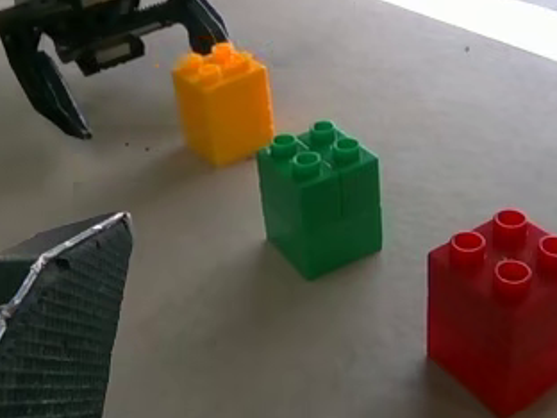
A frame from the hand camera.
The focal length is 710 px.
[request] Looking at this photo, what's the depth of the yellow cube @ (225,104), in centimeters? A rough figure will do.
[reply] 29cm
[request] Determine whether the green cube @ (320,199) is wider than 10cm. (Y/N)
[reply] N
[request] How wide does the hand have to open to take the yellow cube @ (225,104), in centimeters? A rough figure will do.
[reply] 4cm
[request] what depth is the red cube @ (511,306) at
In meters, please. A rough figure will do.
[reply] 0.16m
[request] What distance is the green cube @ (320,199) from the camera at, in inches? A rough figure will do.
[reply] 9in
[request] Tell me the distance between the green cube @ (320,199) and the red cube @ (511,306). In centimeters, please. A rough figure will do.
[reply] 8cm
